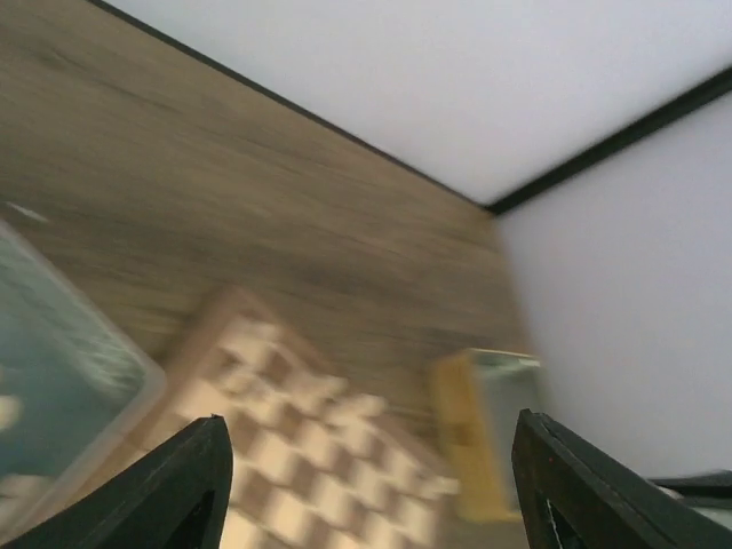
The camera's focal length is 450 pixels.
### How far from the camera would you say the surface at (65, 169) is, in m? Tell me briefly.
0.333 m from the camera.

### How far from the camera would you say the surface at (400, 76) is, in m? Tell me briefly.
0.599 m from the camera.

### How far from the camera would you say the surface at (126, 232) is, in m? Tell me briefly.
0.347 m from the camera.

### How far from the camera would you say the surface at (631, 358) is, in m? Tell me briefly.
0.721 m from the camera.

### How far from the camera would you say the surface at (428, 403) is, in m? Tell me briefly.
0.523 m from the camera.

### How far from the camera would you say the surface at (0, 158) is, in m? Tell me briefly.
0.305 m from the camera.

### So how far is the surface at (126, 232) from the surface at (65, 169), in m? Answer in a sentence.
I'd say 0.062 m.

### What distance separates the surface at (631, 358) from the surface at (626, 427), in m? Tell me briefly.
0.109 m

